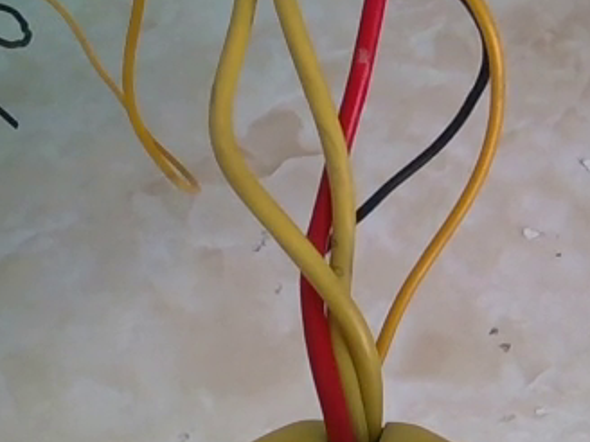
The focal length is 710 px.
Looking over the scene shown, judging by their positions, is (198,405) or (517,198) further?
(517,198)

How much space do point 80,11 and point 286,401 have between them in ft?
0.627

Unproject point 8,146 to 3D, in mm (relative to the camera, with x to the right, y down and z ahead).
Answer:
(-117, -31, 297)

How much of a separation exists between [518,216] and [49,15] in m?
0.230

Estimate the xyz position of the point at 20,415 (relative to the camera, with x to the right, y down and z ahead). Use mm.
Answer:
(-101, 72, 272)

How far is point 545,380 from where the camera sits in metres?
0.307

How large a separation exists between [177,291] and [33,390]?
0.064 m

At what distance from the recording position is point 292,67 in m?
0.327

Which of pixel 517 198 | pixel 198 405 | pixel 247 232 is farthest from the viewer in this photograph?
pixel 517 198

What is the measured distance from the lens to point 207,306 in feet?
0.961

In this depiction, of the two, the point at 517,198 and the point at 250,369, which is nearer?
the point at 250,369

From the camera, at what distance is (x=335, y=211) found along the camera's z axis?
8.8 cm

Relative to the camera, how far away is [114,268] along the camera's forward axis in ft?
0.955

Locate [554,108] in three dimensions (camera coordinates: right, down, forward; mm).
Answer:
(130, -56, 345)

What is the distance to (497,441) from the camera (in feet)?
0.974

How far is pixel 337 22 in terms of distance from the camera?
13.27 inches

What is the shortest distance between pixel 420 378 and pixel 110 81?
0.183 m

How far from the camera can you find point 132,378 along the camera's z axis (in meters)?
0.281

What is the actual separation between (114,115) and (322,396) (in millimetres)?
245

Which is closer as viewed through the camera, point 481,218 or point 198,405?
point 198,405

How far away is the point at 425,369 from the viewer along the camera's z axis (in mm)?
300

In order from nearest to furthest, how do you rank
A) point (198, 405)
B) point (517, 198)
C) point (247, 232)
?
1. point (198, 405)
2. point (247, 232)
3. point (517, 198)

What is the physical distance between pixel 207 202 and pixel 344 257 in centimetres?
22.1
